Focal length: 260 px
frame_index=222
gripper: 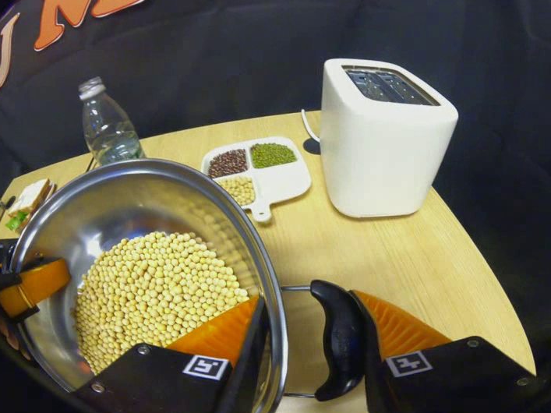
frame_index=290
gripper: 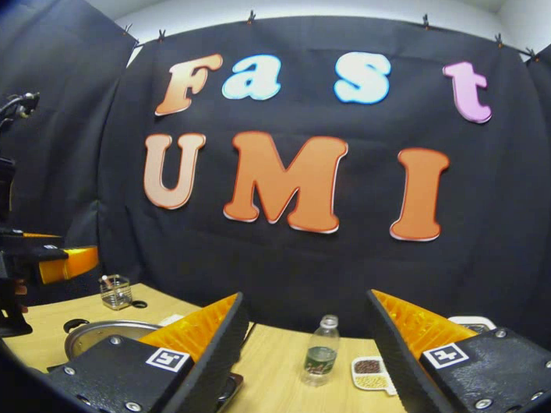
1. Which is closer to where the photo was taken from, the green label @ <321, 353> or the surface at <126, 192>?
I'd say the green label @ <321, 353>.
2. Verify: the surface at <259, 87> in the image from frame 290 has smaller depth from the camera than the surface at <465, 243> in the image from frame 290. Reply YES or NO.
NO
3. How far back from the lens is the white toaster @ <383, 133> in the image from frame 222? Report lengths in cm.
The white toaster @ <383, 133> in the image from frame 222 sits about 17.9 cm away.
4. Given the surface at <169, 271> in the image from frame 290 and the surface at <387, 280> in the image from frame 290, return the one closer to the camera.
The surface at <387, 280> in the image from frame 290 is in front.
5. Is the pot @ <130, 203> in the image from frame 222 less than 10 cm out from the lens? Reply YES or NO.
NO
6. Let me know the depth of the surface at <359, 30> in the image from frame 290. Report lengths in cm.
The camera is 68.0 cm from the surface at <359, 30> in the image from frame 290.
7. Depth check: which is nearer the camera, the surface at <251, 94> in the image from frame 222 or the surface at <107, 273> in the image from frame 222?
It's the surface at <107, 273> in the image from frame 222.
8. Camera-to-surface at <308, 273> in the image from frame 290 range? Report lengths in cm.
I'd estimate 80.3 cm.
